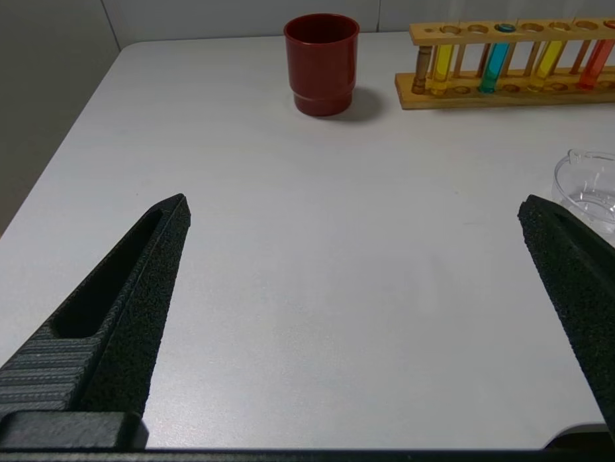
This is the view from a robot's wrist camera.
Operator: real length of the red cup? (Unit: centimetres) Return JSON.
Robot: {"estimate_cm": 11.5}
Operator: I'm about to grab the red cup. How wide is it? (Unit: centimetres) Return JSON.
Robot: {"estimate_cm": 7.3}
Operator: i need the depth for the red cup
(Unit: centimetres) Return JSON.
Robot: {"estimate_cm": 49.5}
